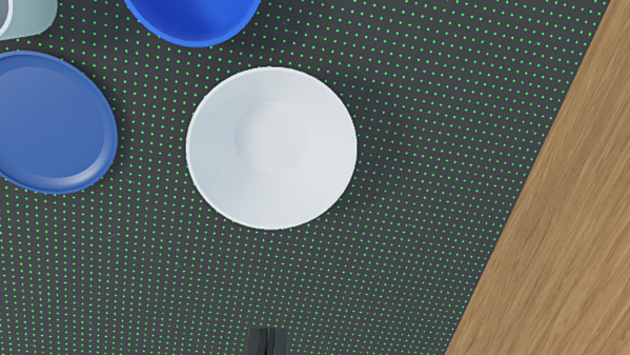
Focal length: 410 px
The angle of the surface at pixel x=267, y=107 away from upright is 89°.
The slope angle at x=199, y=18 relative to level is 0°.
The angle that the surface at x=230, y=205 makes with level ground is 55°.
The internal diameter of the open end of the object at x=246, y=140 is 14.2 centimetres.
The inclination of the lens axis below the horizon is 66°.
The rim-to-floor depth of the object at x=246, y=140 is 4.8 centimetres.
